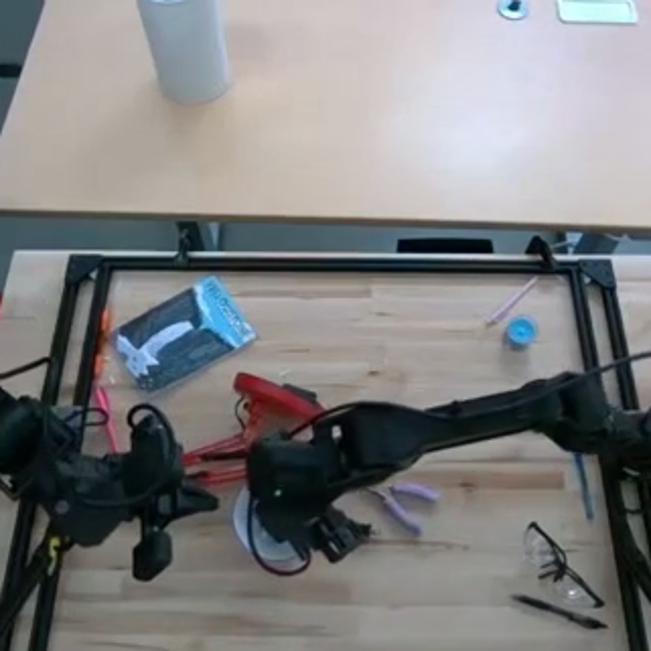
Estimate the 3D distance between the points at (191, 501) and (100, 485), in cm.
16.5
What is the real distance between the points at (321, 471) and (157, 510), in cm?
17.9
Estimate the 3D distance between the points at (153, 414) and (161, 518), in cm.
12.0
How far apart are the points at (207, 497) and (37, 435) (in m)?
0.214
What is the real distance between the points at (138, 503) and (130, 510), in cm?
1.9
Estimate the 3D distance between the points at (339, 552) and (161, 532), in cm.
22.3
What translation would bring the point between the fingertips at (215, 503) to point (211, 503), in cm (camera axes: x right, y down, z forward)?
-0.3, -0.3, -1.2
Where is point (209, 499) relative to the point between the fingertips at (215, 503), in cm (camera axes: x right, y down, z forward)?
-0.5, -0.7, -1.1
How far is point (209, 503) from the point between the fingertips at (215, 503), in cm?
1.6
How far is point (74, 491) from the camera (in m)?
0.563
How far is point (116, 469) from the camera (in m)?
0.667
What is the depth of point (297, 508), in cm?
74.7
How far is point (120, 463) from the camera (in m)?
0.672
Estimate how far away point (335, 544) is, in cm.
77.5
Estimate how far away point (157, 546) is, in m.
0.649
